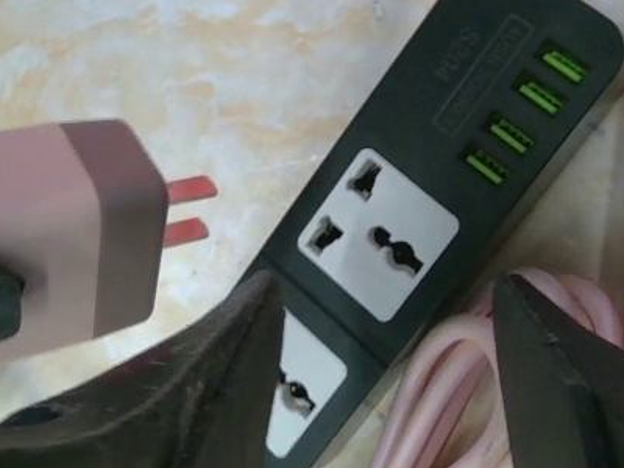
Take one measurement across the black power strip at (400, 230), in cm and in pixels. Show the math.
True span ≈ 5.0 cm
Edges: (320, 168), (469, 284)
Apparent span = √((469 − 320)² + (284 − 168)²) = 189 px
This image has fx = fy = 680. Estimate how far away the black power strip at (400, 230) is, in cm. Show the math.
Depth = focal length × true span / apparent span = 680 × 5.0 / 189 = 18.0 cm
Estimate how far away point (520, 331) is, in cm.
11.4
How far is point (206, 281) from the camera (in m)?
0.23
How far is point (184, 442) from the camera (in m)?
0.08
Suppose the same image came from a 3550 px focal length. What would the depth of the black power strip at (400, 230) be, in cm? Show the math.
Depth = focal length × true span / apparent span = 3550 × 5.0 / 189 = 93.9 cm
